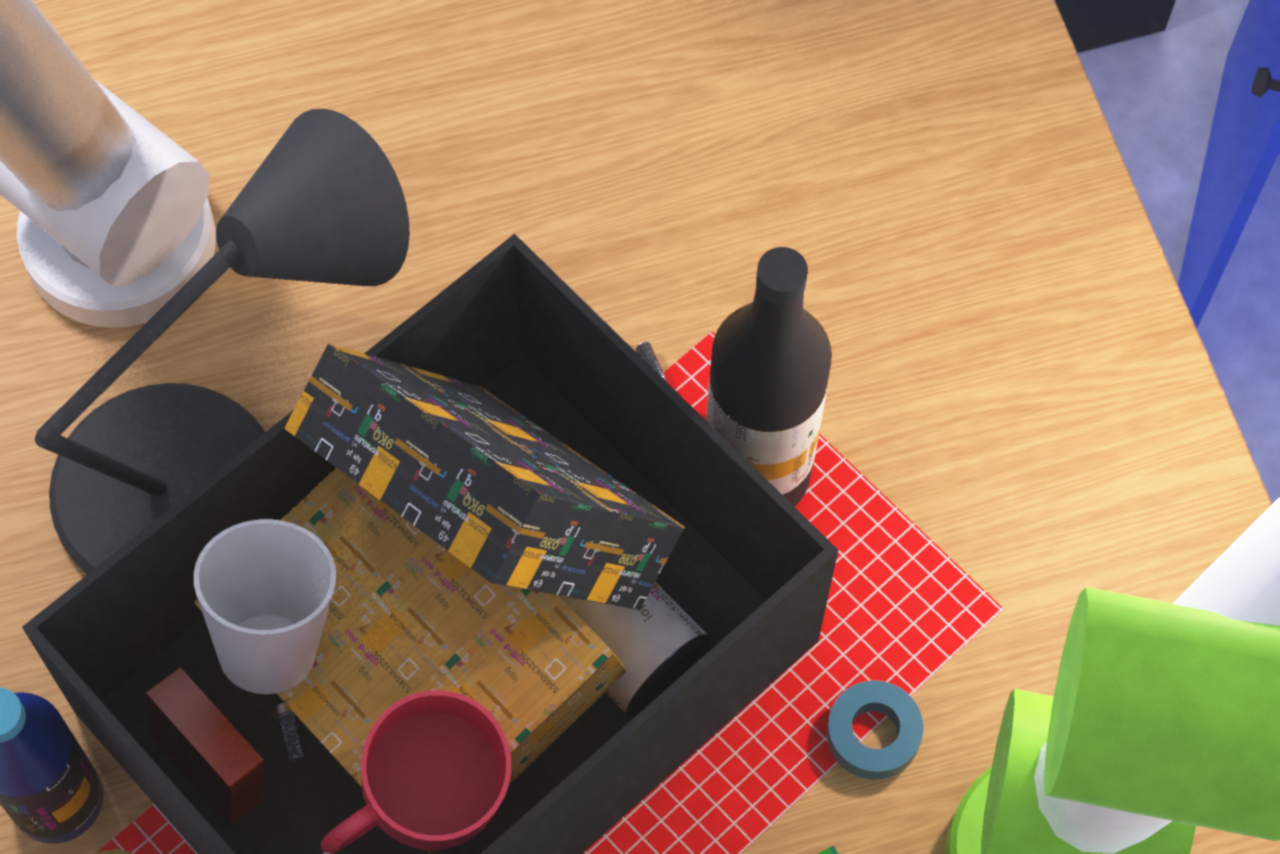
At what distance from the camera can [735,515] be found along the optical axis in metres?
1.689

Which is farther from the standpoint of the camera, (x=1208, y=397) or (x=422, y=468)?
(x=1208, y=397)

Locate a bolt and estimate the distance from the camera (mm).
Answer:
(288, 730), 1703 mm

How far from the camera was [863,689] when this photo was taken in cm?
171.6

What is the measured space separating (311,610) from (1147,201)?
160.2 centimetres

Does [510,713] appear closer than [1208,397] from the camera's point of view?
Yes

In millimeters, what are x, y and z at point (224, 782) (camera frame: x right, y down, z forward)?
(-262, 224, 1631)

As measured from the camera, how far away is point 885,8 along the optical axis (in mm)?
1957

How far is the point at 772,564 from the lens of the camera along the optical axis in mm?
1696

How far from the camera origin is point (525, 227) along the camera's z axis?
1877 mm

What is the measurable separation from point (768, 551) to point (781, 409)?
11.4 cm

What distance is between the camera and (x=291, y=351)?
1.835m

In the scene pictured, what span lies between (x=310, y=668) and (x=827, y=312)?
472 millimetres

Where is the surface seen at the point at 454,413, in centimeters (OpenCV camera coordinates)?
(-11.4, -0.8, 159.3)

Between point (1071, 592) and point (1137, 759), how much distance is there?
0.561 metres

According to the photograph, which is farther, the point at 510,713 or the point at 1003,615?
the point at 1003,615

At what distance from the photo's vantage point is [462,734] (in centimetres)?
160.2

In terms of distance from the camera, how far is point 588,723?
1.721m
